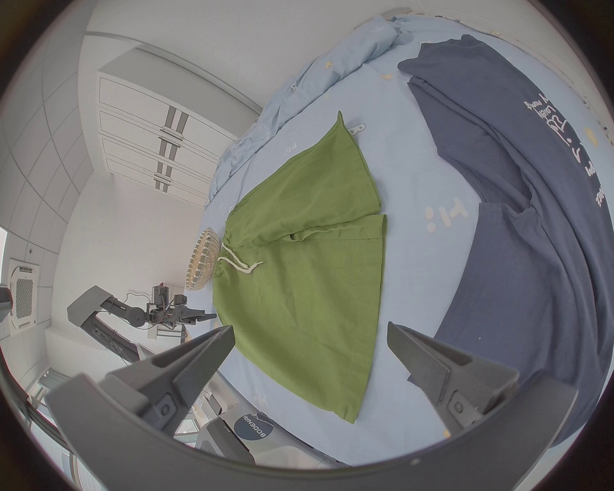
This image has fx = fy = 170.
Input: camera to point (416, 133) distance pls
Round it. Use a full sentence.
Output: The distance between the camera and point (416, 133) comes out to 19 cm.
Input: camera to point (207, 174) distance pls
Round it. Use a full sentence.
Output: The distance between the camera and point (207, 174) comes out to 159 cm.
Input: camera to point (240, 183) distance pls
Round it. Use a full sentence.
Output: The distance between the camera and point (240, 183) comes out to 71 cm.
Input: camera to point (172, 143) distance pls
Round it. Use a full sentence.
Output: The distance between the camera and point (172, 143) comes out to 113 cm.
